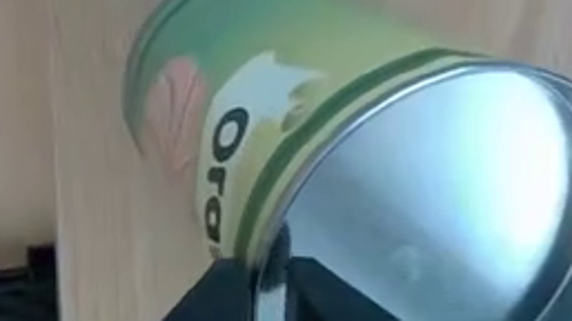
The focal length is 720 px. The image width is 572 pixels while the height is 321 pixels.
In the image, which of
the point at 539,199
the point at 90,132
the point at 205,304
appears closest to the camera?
the point at 205,304

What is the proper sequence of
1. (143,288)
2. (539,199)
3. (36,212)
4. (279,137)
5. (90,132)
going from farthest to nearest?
(36,212), (143,288), (90,132), (539,199), (279,137)

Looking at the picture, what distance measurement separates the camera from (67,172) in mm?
188

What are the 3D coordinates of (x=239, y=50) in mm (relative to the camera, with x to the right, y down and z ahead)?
(-10, -22, 143)

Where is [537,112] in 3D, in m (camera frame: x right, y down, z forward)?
(0.045, -0.009, 0.139)

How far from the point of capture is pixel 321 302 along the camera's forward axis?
0.09 meters

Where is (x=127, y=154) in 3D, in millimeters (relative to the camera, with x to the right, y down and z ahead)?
(-43, -1, 193)

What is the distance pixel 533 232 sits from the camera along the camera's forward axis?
15.0 cm

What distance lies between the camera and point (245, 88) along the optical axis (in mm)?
132

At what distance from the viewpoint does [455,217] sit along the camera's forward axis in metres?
0.14

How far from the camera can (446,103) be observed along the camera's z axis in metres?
0.13

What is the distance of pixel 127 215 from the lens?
200 millimetres

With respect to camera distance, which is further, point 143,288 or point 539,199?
point 143,288

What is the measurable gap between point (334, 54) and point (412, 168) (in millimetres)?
26

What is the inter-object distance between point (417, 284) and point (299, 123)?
48 millimetres

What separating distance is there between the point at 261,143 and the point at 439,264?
0.05 meters

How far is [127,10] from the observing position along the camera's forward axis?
178mm

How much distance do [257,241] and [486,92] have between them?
0.05 metres

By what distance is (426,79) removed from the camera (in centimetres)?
11.2

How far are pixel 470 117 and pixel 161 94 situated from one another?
0.07 m

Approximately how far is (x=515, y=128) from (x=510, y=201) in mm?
15

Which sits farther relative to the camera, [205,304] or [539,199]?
[539,199]
